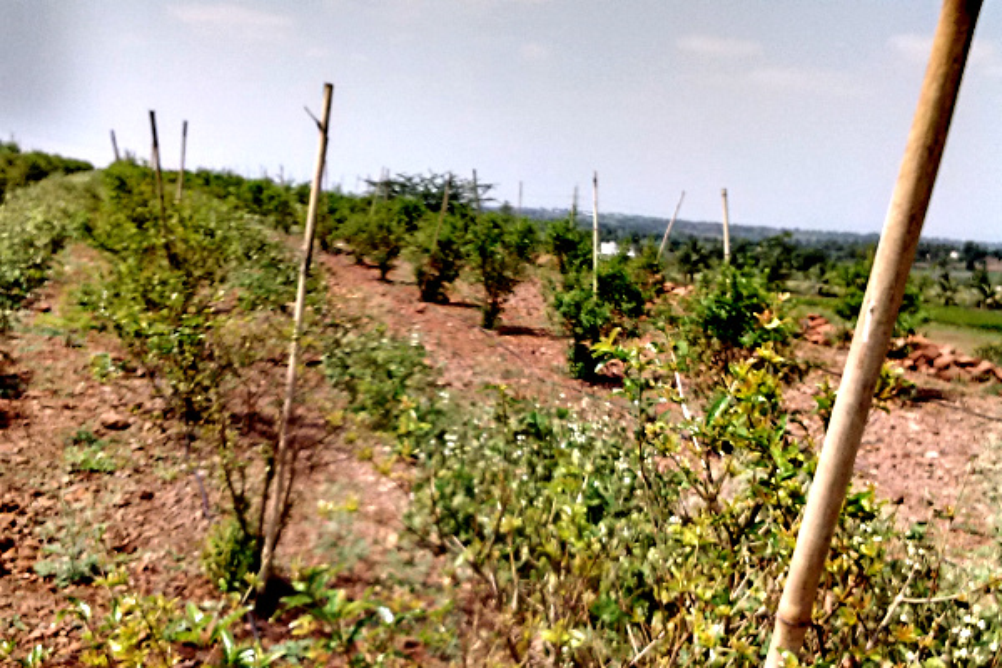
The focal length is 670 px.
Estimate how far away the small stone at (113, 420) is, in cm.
597.7
